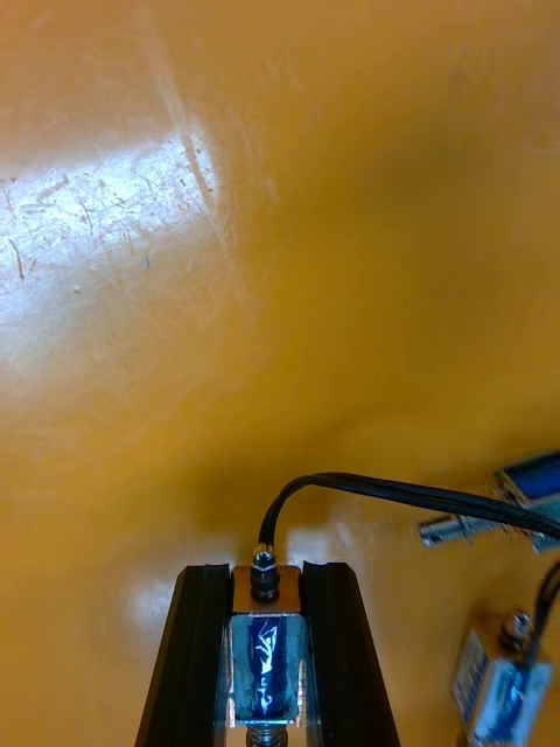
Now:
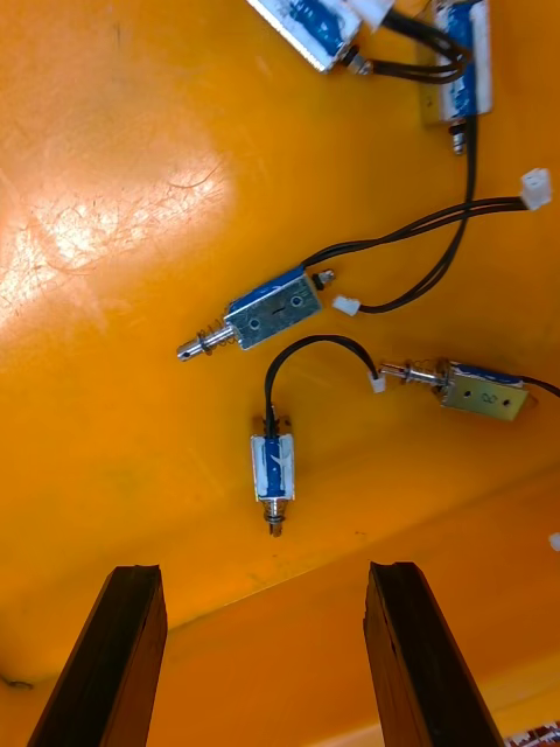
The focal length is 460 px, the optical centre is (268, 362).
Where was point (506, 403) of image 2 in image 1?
out of view
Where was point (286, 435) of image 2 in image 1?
[542, 665]
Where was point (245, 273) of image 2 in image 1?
[530, 432]
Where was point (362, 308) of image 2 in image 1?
out of view
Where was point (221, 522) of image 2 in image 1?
hidden
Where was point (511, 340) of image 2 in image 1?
out of view
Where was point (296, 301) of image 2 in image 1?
out of view
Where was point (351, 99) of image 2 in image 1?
out of view
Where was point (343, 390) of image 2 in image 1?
out of view
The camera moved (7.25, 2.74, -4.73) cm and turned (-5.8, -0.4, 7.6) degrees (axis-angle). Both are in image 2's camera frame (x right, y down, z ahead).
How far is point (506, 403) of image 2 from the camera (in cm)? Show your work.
In image 1: out of view, so can't triangulate
Estimated depth: about 16.4 cm
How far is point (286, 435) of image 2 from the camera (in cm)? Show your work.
In image 1: (542, 665)
Lens distortion: small
With the camera's turn undone = (542, 665) rotated by (5.8, 0.4, -7.6) degrees = (564, 567)
Disparity in x = 564 - 286 = 278 px
Pixels from centre = 564 - 268 = 296 px
Depth = (focal length * move right - pixels from centre * move ahead) / disparity = (460 * 7.25 - 296 * (-4.73)) / 278 = (3335 - (-1400.08)) / 278 = 4735.08 / 278 = 17.0 cm
